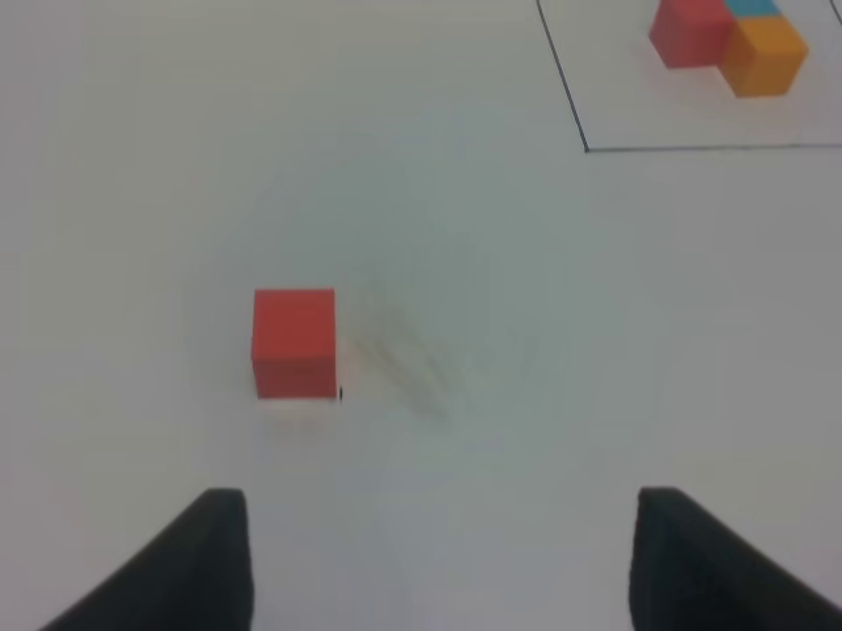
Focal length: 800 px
Estimate the red block at <294, 331>'s real width, not how big it looks in the image. In cm, please.
3.9 cm
Nearer to camera: the red block at <294, 331>, or the orange cube at <767, 51>?
The red block
Okay, and how long is the red block at <294, 331> in cm?
5.5 cm
